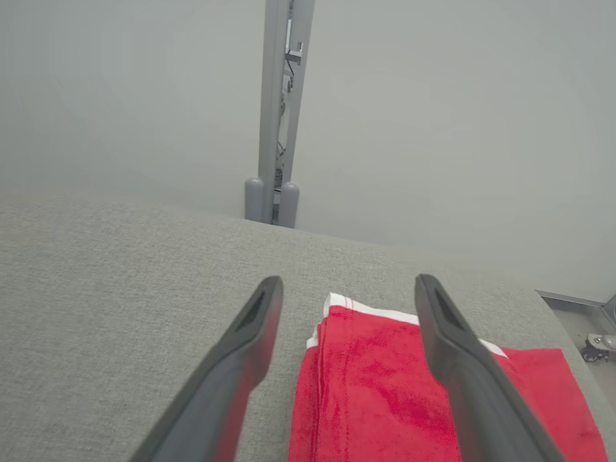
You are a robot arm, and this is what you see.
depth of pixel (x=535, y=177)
roughly 0.634 m
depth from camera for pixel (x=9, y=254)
roughly 0.292 m
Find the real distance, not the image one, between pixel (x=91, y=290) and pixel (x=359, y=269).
roughly 0.231 m
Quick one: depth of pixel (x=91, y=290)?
roughly 0.273 m
